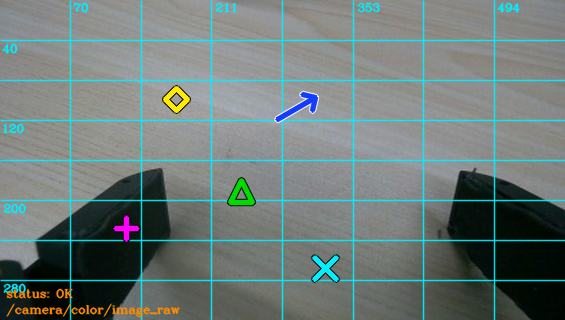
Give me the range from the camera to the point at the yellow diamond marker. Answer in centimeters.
12.3 centimeters
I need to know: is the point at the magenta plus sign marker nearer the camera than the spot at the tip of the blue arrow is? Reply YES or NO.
YES
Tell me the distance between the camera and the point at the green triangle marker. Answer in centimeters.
10.5 centimeters
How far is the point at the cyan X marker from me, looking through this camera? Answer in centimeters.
9.3 centimeters
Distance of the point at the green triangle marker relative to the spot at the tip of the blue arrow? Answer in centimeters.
5.1 centimeters
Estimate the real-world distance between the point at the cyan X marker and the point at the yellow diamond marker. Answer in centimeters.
9.0 centimeters
